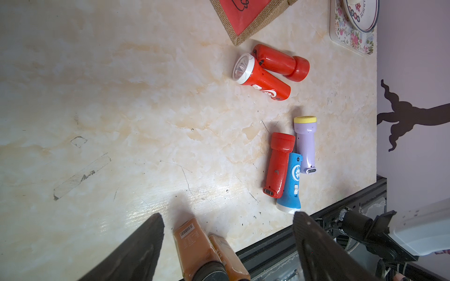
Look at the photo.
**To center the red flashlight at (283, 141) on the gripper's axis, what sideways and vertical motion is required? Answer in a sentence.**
In the gripper's own frame, pointing the fingers straight at the red flashlight at (283, 141) calls for a shift of 10.9 cm to the right and 5.8 cm down.

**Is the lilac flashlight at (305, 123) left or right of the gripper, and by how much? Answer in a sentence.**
The lateral move that lines the hand up with the lilac flashlight at (305, 123) is 16.7 cm to the right.

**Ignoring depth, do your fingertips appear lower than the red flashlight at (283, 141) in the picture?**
Yes.

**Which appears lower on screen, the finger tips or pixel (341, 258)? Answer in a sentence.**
Pixel (341, 258) is lower in the camera image.

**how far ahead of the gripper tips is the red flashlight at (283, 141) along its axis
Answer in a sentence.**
Along the gripper's pointing direction, the red flashlight at (283, 141) lies ahead of the fingertips by 20.3 cm.

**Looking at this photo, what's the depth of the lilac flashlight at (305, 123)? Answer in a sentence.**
The lilac flashlight at (305, 123) lies at roughly 33.4 cm from the camera.

